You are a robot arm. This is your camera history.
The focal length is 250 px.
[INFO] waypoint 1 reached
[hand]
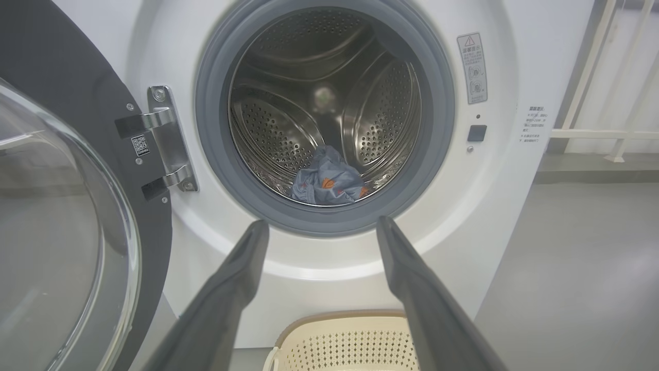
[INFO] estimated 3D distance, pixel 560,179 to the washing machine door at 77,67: 166.2 cm
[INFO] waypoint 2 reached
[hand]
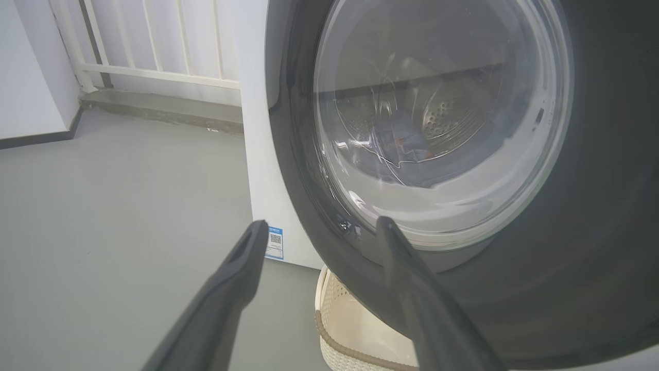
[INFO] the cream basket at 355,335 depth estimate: 53.6 cm
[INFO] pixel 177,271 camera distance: 57.5 cm
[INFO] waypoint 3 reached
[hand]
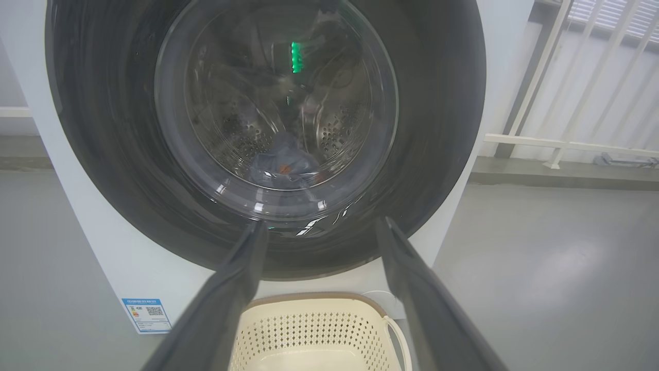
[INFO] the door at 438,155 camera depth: 32.9 cm
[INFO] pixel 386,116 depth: 34.6 cm
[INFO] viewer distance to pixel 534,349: 59.1 cm
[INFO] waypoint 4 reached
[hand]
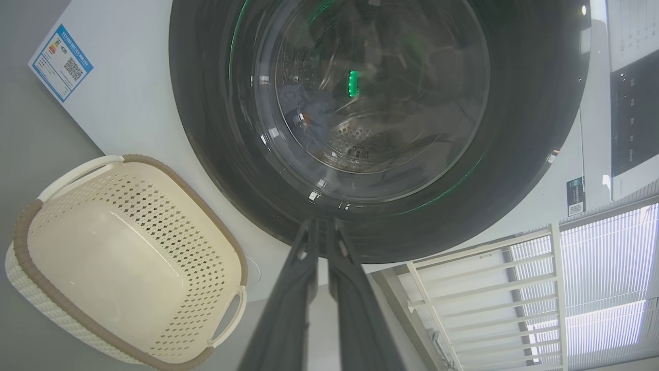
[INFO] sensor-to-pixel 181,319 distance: 41.5 cm
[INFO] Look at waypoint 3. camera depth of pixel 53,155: 29.5 cm
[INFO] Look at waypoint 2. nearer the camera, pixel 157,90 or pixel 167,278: pixel 167,278
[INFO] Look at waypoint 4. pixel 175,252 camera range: 49.3 cm
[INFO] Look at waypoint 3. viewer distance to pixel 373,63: 31.7 cm
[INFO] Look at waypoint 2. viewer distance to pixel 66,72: 111.8 cm
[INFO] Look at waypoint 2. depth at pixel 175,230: 67.6 cm
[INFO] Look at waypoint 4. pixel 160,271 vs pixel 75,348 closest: pixel 75,348
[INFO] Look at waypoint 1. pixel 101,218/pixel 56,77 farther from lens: pixel 101,218
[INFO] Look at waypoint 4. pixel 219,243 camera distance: 48.4 cm
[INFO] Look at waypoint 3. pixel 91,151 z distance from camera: 27.1 cm
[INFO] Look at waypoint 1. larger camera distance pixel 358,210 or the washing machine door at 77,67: pixel 358,210
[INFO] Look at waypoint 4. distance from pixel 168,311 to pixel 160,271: 7.7 cm
